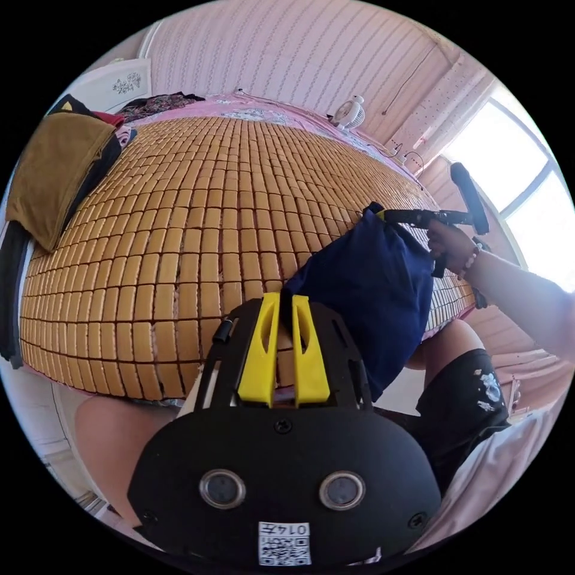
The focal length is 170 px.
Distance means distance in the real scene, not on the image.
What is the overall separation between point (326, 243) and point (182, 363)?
0.240 meters

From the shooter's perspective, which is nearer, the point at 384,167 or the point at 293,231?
the point at 293,231

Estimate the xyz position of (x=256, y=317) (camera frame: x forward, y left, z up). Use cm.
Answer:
(9.7, 2.0, -1.3)

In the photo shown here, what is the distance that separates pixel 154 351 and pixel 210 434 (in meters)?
0.131

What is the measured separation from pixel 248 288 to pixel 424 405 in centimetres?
42.3

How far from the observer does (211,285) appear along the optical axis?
0.167m

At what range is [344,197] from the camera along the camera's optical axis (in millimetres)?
335

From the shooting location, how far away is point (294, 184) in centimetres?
29.0

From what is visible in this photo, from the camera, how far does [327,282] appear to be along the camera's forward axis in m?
0.205

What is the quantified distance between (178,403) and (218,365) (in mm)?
126

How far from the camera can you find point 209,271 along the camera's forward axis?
6.77 inches

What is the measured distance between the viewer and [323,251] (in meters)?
0.223

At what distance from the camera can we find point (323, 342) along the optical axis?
0.273 feet

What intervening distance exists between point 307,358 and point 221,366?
0.040 m

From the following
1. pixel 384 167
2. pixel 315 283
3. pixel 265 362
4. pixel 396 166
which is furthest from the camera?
pixel 396 166

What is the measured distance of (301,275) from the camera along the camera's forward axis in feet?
0.660

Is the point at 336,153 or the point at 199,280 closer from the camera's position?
the point at 199,280

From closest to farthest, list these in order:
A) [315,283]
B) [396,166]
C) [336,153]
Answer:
[315,283], [336,153], [396,166]

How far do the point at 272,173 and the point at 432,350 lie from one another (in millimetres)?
563

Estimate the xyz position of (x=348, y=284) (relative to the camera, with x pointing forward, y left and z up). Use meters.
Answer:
(0.206, -0.074, 0.013)

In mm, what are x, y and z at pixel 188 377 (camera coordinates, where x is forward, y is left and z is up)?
(128, 94, -76)

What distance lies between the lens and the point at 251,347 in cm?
8.0

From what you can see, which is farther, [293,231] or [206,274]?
[293,231]
